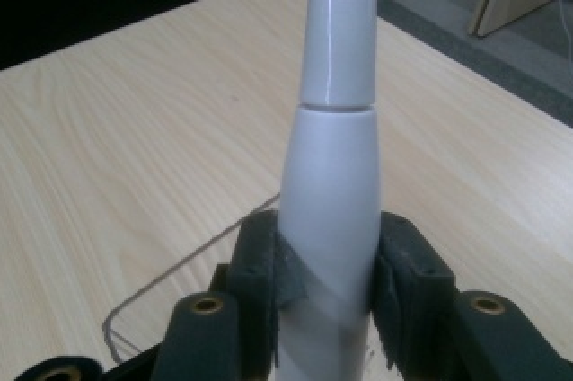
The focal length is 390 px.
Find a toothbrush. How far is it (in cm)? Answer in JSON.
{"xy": [327, 216], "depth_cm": 8.2}
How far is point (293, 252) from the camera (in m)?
0.09
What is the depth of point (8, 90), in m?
0.38
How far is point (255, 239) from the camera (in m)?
0.09
